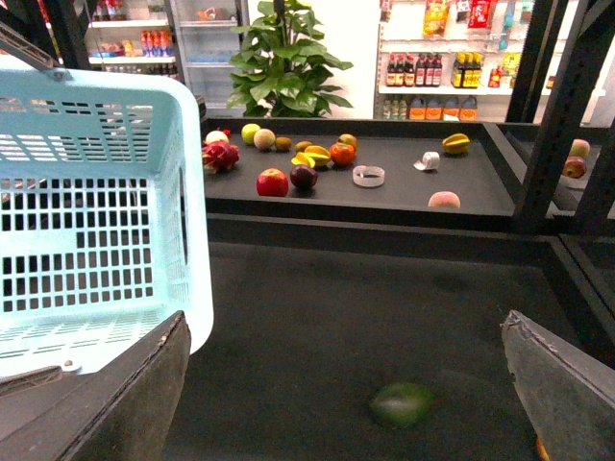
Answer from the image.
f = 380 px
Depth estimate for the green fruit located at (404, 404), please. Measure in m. 0.512 meters
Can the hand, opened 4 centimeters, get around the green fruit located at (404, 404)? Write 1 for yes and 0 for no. 0
